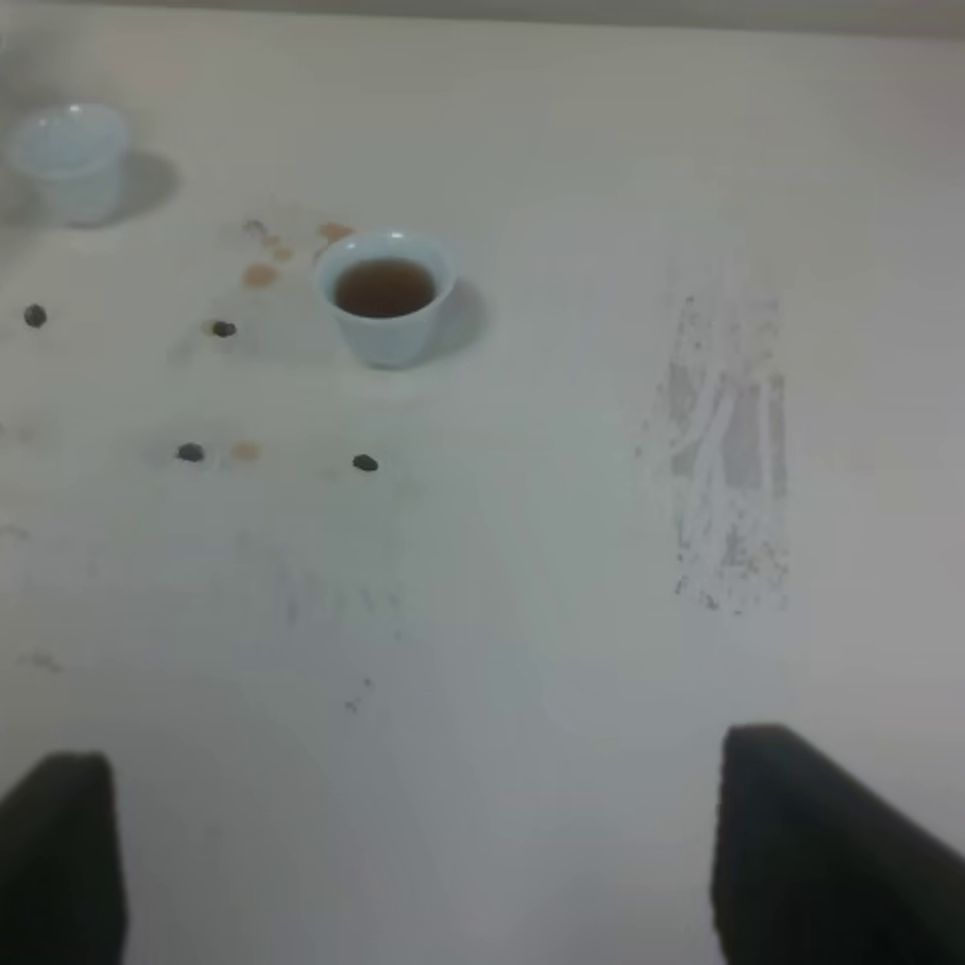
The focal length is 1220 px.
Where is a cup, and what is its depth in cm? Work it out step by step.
Position in the image: (389, 342)
Opposite edges: (358, 233), (425, 348)
Span in pixels = sqrt((425 - 358)^2 + (348 - 233)^2) = 133 px
True span: about 5.6 cm
Distance from the camera = focal length * true span / span in pixels = 1220 * 5.6 / 133 = 51.4 cm
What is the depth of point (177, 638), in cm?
44.2
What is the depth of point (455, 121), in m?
0.649
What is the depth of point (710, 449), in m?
0.484
